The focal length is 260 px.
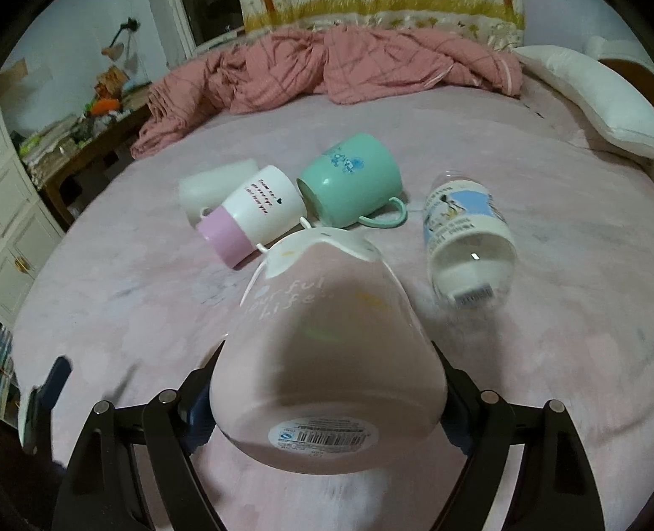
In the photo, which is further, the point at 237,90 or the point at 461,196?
the point at 237,90

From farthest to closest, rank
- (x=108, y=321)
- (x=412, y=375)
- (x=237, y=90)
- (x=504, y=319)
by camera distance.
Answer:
(x=237, y=90)
(x=108, y=321)
(x=504, y=319)
(x=412, y=375)

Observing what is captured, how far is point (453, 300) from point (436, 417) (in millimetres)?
140

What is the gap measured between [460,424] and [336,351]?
50 mm

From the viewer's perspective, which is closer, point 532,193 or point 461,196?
point 461,196

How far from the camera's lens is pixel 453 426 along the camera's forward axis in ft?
0.222

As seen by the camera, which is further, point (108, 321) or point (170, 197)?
point (170, 197)

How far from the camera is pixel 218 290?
265 mm

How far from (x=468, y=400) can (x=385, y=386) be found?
0.105ft

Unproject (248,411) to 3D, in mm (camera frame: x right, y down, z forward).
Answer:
(-21, 38, 58)

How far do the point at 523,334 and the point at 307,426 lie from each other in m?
0.202

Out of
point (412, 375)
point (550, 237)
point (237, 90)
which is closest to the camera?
point (412, 375)

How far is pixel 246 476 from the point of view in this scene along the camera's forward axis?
0.441 feet

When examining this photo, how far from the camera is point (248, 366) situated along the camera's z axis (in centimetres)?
6.2

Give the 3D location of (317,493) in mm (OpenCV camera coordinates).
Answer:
(-7, 149, 121)

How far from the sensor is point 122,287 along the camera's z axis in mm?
296

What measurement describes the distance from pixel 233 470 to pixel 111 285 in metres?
0.346

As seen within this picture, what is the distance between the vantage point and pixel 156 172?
593mm

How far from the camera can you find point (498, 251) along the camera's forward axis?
0.161m

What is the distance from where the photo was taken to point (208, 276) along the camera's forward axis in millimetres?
281

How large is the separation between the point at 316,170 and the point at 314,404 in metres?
0.237

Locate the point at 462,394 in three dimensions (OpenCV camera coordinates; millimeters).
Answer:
(45, 42, 70)

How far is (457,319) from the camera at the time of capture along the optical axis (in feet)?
0.632
